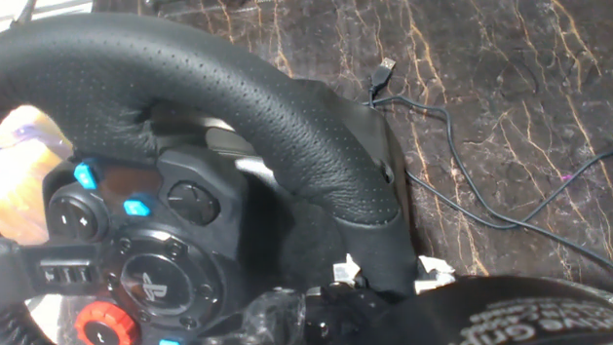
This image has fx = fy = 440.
[request] At which pixel can you see a red knob, and how far away, in cm?
[reply] (99, 323), 25.0 cm
